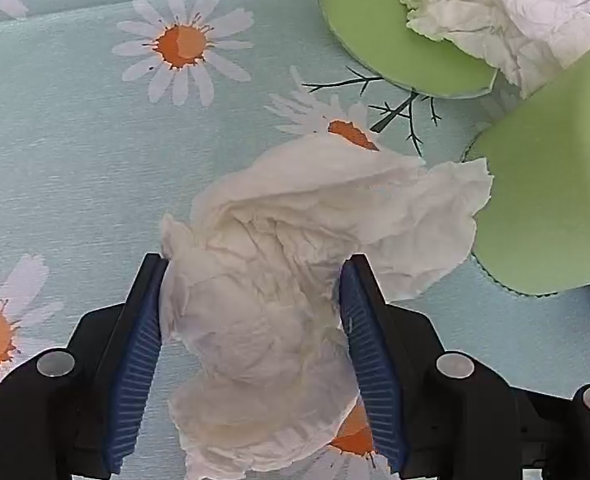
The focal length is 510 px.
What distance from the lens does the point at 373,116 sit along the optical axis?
18.8cm

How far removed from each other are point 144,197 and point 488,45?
0.133 m

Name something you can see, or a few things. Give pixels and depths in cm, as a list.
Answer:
- crumpled white tissue (304,266): 11.3 cm
- daisy tablecloth (7,117): 16.7 cm

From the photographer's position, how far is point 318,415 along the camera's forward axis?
116mm

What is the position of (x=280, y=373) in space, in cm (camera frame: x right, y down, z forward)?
(-0.3, 2.8, 10.6)

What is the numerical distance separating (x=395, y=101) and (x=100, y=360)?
0.494 ft

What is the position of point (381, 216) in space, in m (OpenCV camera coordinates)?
(0.021, -0.005, 0.122)

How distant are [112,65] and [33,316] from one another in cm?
9.8

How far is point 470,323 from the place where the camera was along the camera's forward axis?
0.179m

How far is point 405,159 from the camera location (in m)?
0.123

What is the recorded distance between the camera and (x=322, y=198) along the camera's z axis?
11.9cm

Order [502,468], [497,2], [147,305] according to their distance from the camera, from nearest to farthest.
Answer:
[502,468] < [147,305] < [497,2]

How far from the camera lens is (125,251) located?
0.546 feet

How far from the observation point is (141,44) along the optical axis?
180mm

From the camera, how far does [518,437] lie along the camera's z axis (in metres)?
0.067

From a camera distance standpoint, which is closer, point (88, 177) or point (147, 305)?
point (147, 305)

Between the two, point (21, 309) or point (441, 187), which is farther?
point (21, 309)
